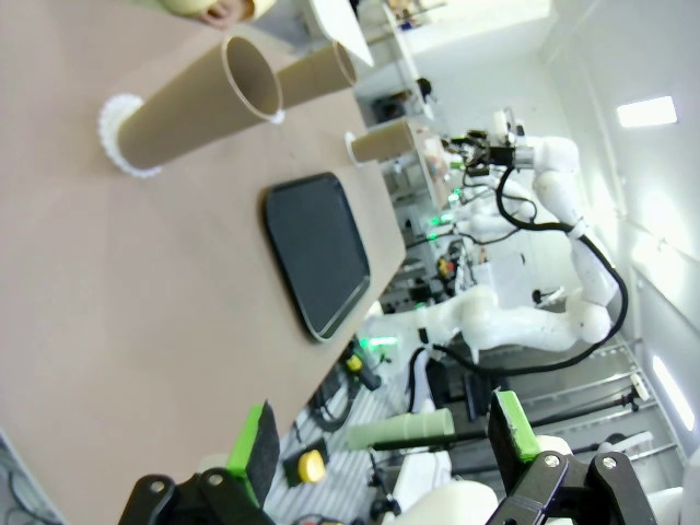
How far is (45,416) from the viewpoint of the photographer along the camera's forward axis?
0.223 meters

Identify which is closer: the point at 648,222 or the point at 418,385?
the point at 418,385

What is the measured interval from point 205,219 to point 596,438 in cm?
389.5

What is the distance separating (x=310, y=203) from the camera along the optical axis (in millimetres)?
716

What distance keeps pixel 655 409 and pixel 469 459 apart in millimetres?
2025

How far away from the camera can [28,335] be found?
228 millimetres

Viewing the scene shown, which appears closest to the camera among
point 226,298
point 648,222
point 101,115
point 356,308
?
point 101,115

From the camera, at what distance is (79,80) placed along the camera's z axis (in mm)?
300

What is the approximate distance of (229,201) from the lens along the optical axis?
0.505 meters

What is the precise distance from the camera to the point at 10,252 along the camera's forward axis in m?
0.224

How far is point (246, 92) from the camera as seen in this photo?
35.4cm

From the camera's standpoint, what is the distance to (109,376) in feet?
0.954

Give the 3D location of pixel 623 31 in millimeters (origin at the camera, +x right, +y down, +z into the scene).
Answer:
(2483, -2151, 2524)

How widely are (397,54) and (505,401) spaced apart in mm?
4241

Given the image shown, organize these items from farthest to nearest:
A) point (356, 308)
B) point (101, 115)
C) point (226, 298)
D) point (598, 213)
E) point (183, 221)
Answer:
1. point (598, 213)
2. point (356, 308)
3. point (226, 298)
4. point (183, 221)
5. point (101, 115)

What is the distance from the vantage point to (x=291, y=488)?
0.684m

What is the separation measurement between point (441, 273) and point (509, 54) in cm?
365.8

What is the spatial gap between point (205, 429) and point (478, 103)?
17.538 feet

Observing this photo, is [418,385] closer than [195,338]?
No

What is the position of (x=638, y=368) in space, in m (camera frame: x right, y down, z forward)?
(3.415, 1.191, 3.753)

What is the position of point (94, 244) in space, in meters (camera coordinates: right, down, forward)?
(-0.230, -0.021, 0.305)

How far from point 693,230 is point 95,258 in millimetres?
3862

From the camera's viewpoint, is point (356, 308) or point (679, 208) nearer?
point (356, 308)
